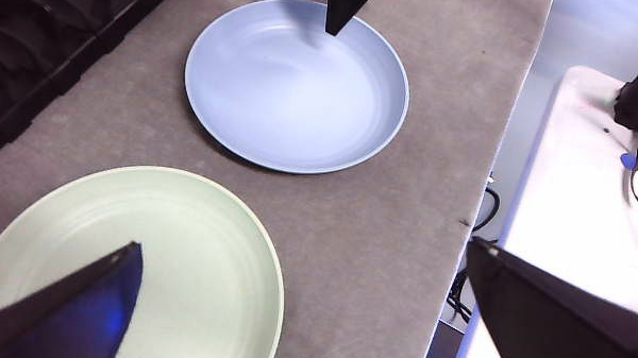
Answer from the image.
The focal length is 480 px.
how far is the hand from the blue plate at column 301, row 99 at the finger tips 33.5 cm
